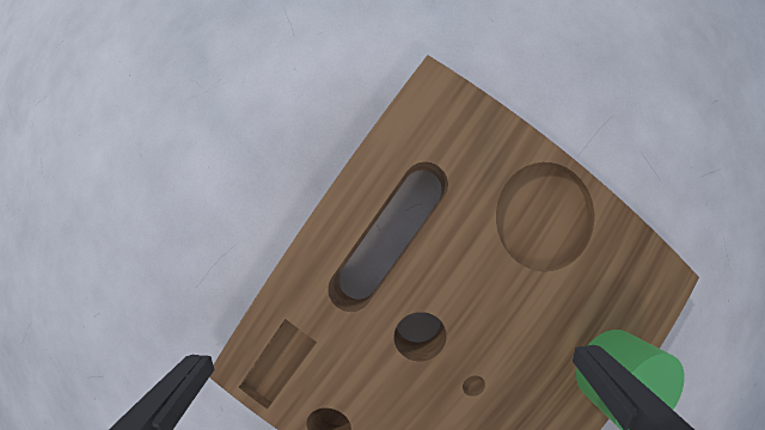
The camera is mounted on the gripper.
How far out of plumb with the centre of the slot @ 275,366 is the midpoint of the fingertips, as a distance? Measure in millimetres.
62 millimetres
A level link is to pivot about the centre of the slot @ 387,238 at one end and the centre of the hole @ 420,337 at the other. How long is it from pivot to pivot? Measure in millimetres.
44 millimetres
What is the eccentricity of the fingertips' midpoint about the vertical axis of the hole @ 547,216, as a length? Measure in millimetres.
73 millimetres
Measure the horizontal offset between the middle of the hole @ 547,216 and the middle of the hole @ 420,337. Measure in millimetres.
73 millimetres
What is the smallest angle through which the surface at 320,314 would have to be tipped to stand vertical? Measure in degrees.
90 degrees
